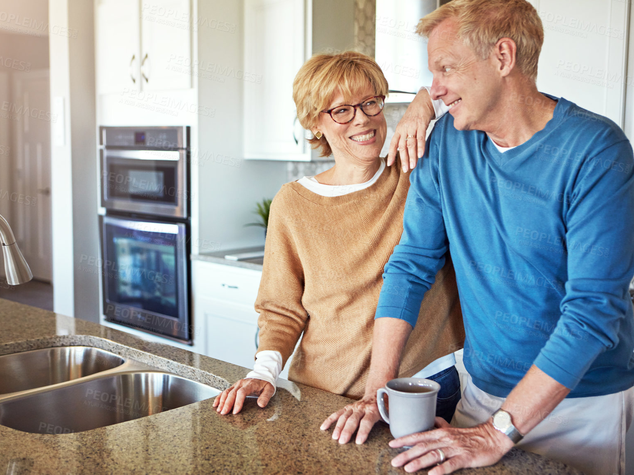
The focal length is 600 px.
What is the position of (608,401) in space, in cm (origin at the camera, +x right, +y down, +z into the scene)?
(54, 30, 108)

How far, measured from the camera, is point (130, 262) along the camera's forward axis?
346 cm

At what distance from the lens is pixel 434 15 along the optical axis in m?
1.08

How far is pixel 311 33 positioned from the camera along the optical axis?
9.54 ft

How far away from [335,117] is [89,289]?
292 centimetres

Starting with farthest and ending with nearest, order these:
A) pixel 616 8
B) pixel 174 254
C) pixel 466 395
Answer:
pixel 174 254 > pixel 616 8 > pixel 466 395

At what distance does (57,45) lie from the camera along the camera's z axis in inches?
141

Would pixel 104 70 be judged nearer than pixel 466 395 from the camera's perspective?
No

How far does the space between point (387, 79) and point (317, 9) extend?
69 cm

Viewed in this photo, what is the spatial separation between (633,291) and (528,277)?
1.62 m

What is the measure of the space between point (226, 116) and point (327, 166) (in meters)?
0.61

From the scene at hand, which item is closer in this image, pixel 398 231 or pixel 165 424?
pixel 165 424

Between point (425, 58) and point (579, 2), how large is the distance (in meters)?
0.58

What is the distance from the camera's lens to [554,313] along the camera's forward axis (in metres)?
1.05

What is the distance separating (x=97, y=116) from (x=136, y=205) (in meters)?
0.70

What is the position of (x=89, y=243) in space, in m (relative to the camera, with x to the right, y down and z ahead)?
(-1.43, 0.03, 3.77)

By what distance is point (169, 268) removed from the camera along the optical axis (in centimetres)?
323

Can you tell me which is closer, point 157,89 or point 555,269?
point 555,269

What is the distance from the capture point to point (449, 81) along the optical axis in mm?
1062

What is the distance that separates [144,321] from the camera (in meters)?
3.41

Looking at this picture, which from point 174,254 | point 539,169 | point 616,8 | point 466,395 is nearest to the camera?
point 539,169

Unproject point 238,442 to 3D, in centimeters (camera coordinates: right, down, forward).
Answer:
(-12, 32, 93)

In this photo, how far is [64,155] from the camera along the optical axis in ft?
11.9
